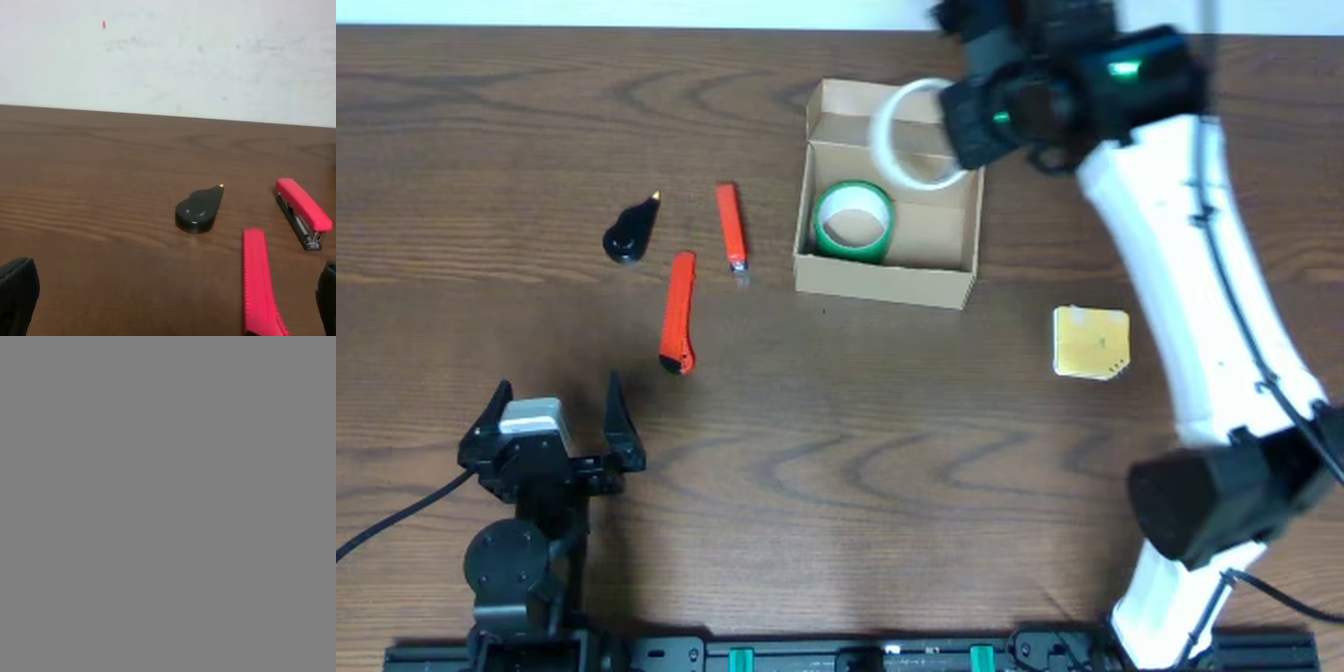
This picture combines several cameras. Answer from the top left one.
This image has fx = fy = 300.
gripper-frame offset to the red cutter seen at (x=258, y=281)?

Move 7.4 cm right, 13.6 cm down and 12.6 cm forward.

